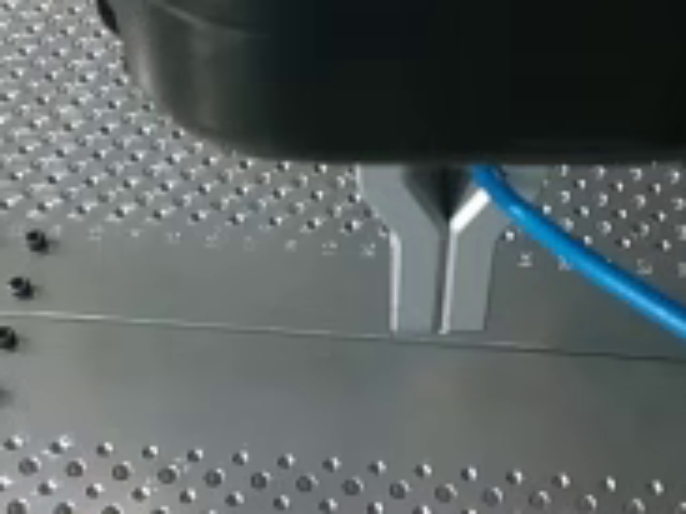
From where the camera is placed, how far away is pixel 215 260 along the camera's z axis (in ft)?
1.87

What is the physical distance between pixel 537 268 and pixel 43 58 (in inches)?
12.42

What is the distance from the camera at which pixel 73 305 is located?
1.811ft

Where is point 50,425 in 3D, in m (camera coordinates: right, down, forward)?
(-0.130, 0.075, 0.508)

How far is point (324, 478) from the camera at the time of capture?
0.49 m

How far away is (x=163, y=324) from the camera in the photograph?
0.54 metres

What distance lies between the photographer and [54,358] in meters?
0.53

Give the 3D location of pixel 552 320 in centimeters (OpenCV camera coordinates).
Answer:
(10.1, 3.1, 54.9)

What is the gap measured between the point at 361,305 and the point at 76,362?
137 millimetres

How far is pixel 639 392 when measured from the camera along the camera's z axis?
0.52m

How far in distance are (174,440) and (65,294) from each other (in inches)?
3.98

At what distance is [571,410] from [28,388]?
24.7cm

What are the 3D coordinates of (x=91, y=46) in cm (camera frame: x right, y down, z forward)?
(-14.9, -12.5, 67.7)

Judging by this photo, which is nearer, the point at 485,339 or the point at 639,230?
the point at 485,339

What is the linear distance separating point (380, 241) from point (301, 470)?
0.14 m

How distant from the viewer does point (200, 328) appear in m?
0.54

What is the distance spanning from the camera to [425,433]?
1.665ft

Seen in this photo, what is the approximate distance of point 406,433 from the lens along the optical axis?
50.8 cm

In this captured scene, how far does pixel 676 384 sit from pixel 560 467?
2.90 inches
